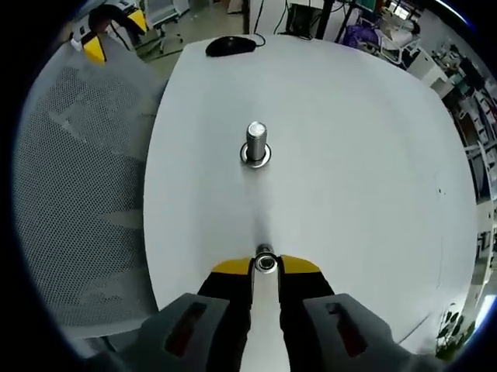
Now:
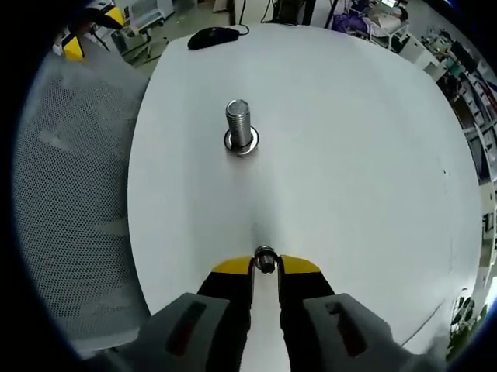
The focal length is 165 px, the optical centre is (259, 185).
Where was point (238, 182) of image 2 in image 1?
[248, 190]
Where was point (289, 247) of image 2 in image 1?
[288, 248]
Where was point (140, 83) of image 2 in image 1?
[157, 85]
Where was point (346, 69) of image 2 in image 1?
[354, 89]
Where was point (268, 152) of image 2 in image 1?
[278, 166]
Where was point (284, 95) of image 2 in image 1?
[295, 113]
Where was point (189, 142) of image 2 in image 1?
[206, 150]
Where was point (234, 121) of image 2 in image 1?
[252, 140]
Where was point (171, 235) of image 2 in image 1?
[184, 233]
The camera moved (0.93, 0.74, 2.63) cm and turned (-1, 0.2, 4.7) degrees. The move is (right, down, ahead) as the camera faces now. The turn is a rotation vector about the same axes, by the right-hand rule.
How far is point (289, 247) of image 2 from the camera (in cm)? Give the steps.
Same point in image 1: (288, 248)
Lens distortion: too large to triangulate
Depth by eye ≈ 15.5 cm
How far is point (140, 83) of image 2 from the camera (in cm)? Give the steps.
Same point in image 1: (157, 85)
Lens distortion: too large to triangulate
Depth by eye ≈ 21.2 cm
